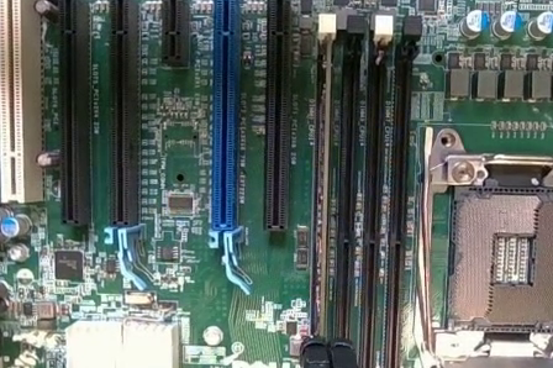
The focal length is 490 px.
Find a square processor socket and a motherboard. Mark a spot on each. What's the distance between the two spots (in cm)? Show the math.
Square processor socket: pixel (515, 235), depth ~ 19.3 cm
Motherboard: pixel (246, 133), depth ~ 19.5 cm
Offset in the image plane ~ 11.5 cm
Depth offset = 19.5 - 19.3 = 0.2 cm
Total distance = sqrt(offset in the image plane**2 + depth offset**2) = sqrt(11.5**2 + 0.2**2) = 11.5 cm
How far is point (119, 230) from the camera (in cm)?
18.7
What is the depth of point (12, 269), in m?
0.203
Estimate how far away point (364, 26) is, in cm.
17.4
